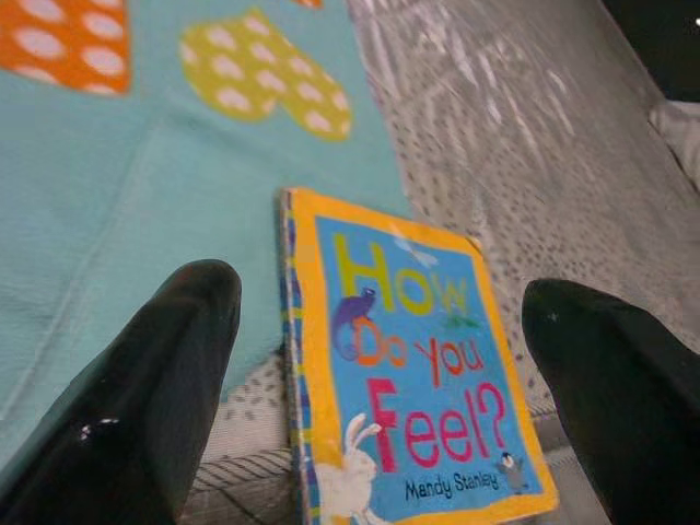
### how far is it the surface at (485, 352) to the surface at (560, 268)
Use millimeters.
184 millimeters

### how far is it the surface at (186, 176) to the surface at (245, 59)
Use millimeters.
128 millimeters

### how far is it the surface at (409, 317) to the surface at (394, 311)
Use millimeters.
11 millimeters

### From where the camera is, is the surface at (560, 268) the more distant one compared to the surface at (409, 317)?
Yes

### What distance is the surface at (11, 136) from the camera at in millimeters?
194 millimeters

